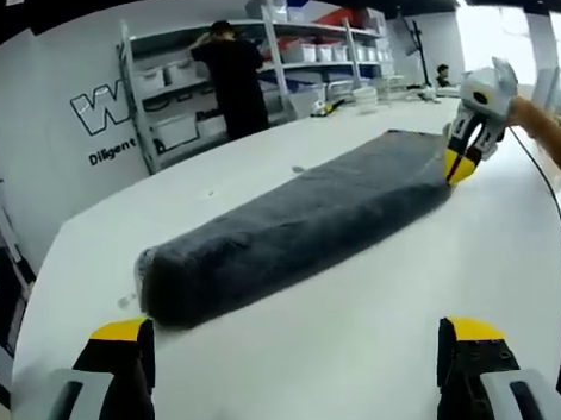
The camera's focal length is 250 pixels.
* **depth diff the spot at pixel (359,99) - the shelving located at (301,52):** -155.9cm.
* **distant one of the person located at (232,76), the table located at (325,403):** The person.
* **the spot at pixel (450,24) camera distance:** 338.8cm.
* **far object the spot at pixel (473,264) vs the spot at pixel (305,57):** The spot at pixel (305,57).
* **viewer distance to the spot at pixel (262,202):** 40.4cm.
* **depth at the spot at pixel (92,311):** 24.2cm.
